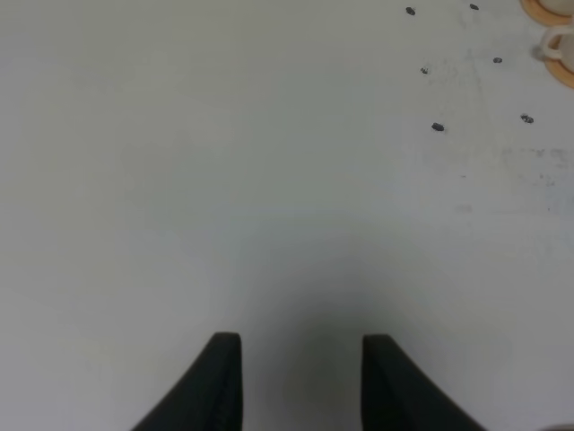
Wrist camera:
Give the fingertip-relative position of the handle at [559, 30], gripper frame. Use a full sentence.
Expressed in the hand's own frame, the displacement to the handle at [559, 30] is 20.8 centimetres right, 4.3 centimetres up and 34.9 centimetres forward.

